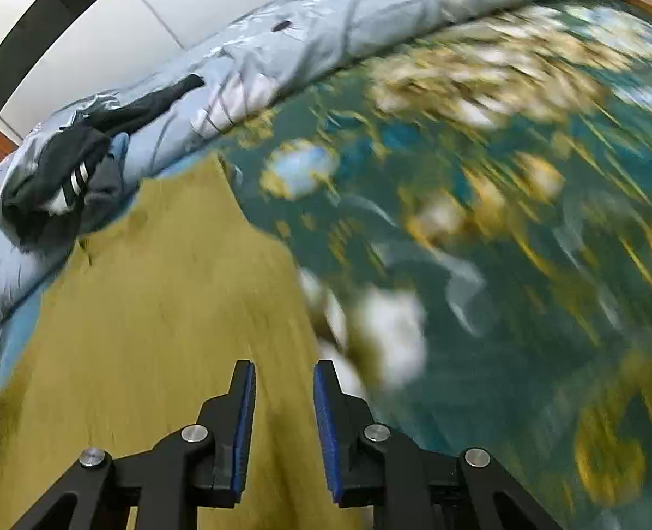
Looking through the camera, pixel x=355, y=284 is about 0.183 m away.
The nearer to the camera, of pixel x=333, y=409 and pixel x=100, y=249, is pixel x=333, y=409.
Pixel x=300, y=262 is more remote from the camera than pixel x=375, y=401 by 0.068 m.
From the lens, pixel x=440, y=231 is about 0.179 m away.
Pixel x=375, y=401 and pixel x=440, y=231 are 0.097 m apart.
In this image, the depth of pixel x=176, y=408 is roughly 0.176 m.
